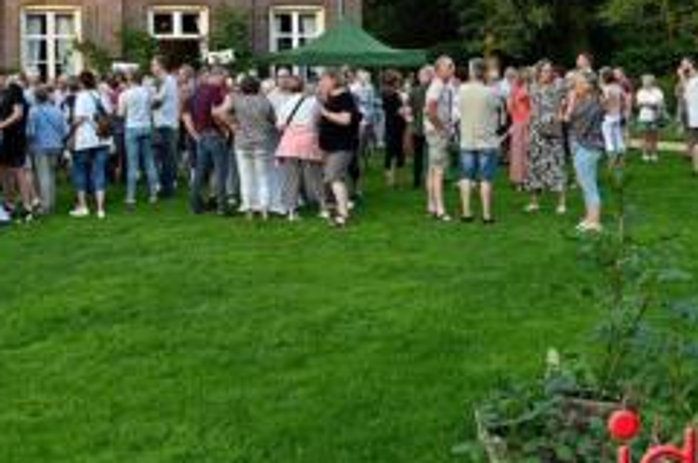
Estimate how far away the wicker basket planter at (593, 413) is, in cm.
501.2
